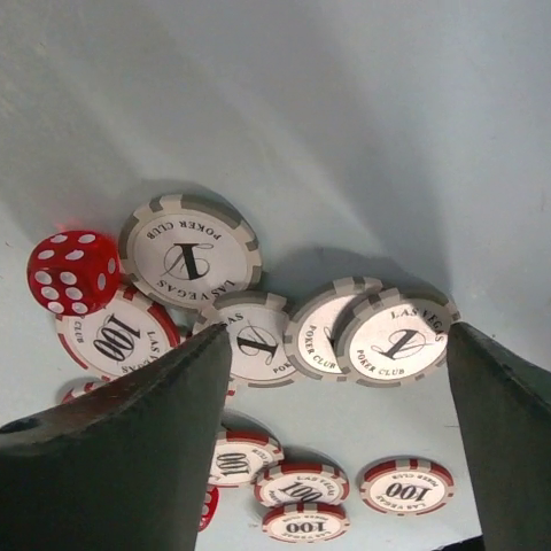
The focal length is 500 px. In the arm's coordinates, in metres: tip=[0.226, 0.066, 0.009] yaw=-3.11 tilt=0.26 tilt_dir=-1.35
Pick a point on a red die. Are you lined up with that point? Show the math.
Red die: at (75, 271)
Spot straight below the gripper: (335, 335)
Gap right in the picture ≈ -0.066 m
Gap up in the picture ≈ 0.030 m
Picture right, in the arm's axes = (cos(yaw), sin(yaw)) = (cos(-3.11), sin(-3.11)) = (-1.000, -0.032)
Picture up, in the arm's axes = (-sin(yaw), cos(yaw)) = (0.032, -1.000)
Move = gap right · picture right + gap up · picture up = -0.066 · (-1.000, -0.032) + 0.030 · (0.032, -1.000) = (0.067, -0.028) m
Target = tip + move = (0.226, 0.066) + (0.067, -0.028) = (0.293, 0.038) m
Length of the move = √(0.067² + (-0.028)²) = 0.073 m
Lined up (within 0.02 m)? 0.073 ≥ 0.02, so no
